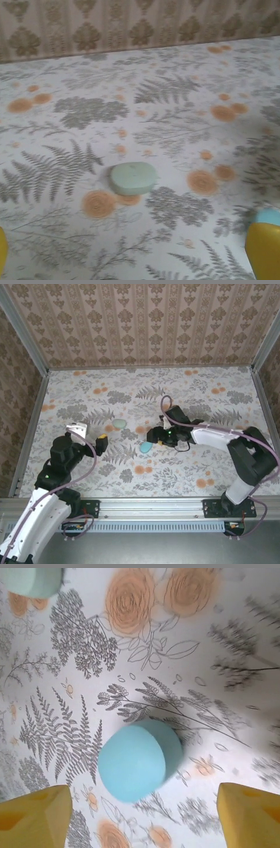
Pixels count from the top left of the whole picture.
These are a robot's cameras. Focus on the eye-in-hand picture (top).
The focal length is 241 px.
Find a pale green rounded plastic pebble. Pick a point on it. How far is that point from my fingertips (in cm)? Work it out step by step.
Where the fingertips would meet: at (125, 235), depth ≈ 9.4 cm
Pale green rounded plastic pebble: at (133, 178), depth ≈ 30.1 cm
Forward = object depth − fingertip depth = 30.1 − 9.4 = 20.7 cm
Right of the fingertips ≈ 1.4 cm
Down from the fingertips ≈ 0.3 cm
Distance = √(forward² + right² + down²) = √(20.7² + 1.4² + 0.3²) = 20.7 cm
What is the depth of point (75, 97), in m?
0.45
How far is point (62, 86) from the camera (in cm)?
46.8
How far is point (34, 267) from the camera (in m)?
0.25
